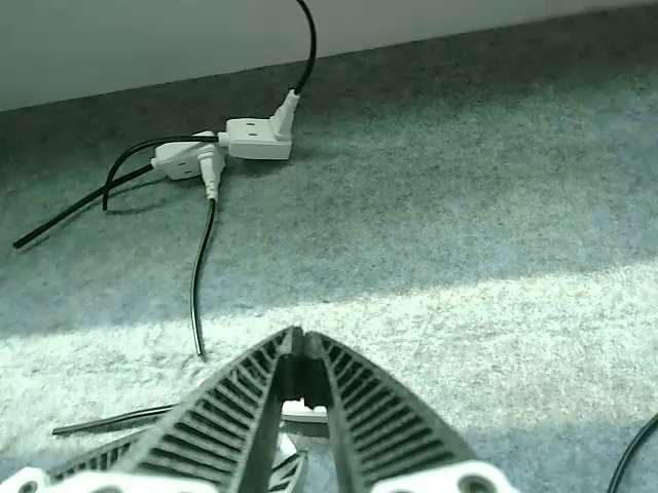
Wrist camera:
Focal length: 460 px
- Depth estimate for the point at <10, 151>, please. Round it. Say it as you would aloud.
- forty-two centimetres
- In this picture, how far from the camera is the point at <302, 293>? Round it. Say it as you would aloud.
- thirty-one centimetres
- how far the point at <598, 340> from the point at <263, 442>
Round it. Say it as you would aloud.
- twenty-five centimetres
- Can you tell me which is farther away, the point at <248, 275> or the point at <363, 83>?
- the point at <363, 83>
- Tell me: the point at <218, 460> or the point at <598, 340>, which is nearer the camera?
- the point at <218, 460>
- Distance of the point at <263, 442> from the lens? Round it. Say it as you would aloud.
- nine centimetres
- Distance, the point at <302, 293> to the point at <248, 275>? Round it. Say it as you would aloud.
- four centimetres
